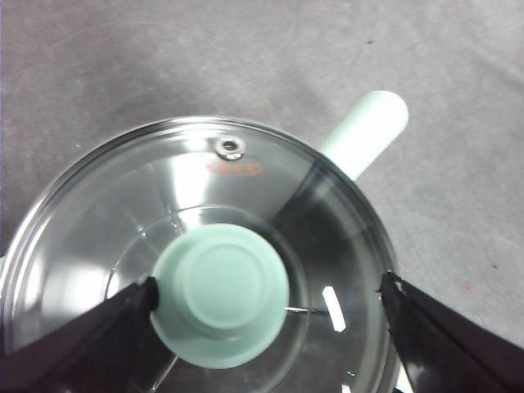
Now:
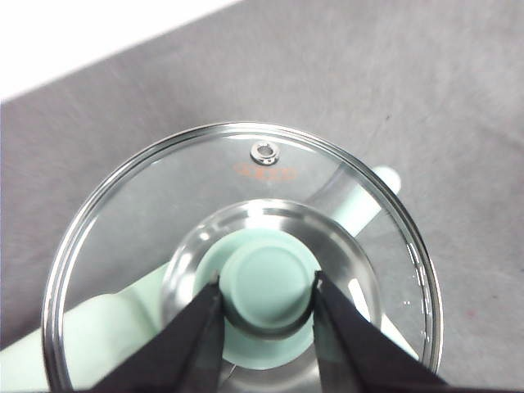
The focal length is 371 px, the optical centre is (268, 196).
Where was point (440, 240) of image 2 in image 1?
[432, 197]
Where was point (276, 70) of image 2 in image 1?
out of view
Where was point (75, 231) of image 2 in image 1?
moved
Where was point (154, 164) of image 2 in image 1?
moved
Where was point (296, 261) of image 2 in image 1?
moved
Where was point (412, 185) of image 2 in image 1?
hidden
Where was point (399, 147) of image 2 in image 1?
[384, 80]
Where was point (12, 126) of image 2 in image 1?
out of view
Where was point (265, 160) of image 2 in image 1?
moved
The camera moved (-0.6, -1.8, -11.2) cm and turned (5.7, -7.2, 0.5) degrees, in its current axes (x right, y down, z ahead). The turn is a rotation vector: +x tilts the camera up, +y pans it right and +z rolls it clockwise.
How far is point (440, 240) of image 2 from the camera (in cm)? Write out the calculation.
In image 1: (432, 197)
Lens distortion: small
With the camera's turn undone = (432, 197) rotated by (-5.7, 7.2, -0.5) degrees = (493, 234)
Parallax in x = 493 - 440 = 53 px
Pixels from centre = 493 - 268 = 225 px
Depth = (focal length * move right - pixels from centre * move ahead) / parallax = (371 * (-0.6) - 225 * (-11.2)) / 53 = (-222.6 - (-2520)) / 53 = 2297.4 / 53 = 43.3 cm
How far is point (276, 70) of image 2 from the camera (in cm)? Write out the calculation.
In image 1: out of view, so can't triangulate
Depth by eye ~ 52.7 cm
